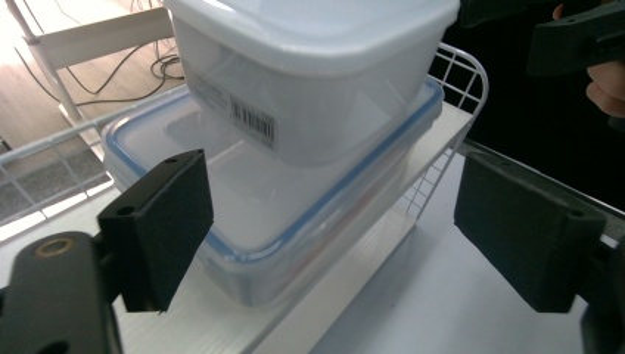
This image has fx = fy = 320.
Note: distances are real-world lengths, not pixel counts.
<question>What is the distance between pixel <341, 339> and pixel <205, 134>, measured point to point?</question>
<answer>0.292 m</answer>
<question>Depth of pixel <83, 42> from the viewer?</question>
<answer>1.332 m</answer>
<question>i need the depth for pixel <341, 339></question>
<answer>0.360 m</answer>
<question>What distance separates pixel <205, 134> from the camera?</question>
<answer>0.174 m</answer>
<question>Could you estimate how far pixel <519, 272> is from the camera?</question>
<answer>0.080 m</answer>
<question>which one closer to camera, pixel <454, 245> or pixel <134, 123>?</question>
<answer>pixel <134, 123></answer>
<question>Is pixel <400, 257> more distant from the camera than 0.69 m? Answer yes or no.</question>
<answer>no</answer>
